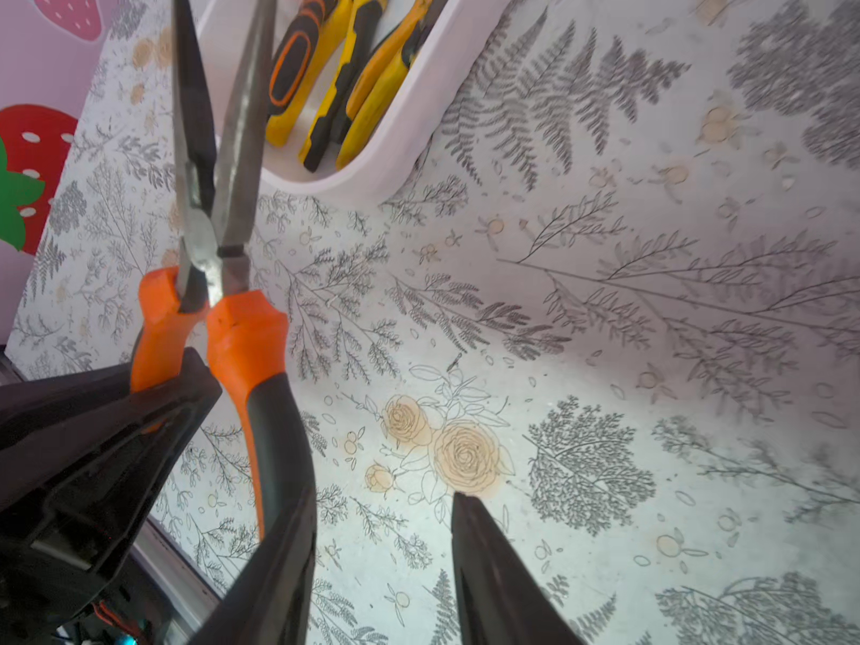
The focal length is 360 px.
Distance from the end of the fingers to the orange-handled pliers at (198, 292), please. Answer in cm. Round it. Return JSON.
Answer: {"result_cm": 8}
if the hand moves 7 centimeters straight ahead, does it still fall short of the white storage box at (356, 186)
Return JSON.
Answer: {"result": true}
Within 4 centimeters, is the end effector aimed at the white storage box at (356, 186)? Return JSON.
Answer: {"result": false}
